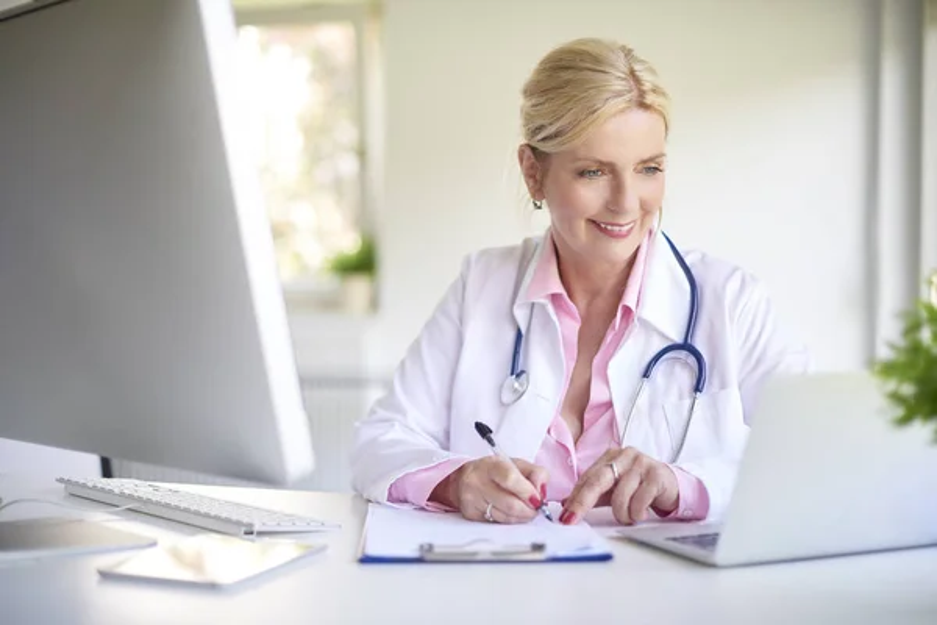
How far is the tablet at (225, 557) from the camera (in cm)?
105.7
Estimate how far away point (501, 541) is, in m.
1.148
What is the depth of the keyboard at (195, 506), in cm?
128.7
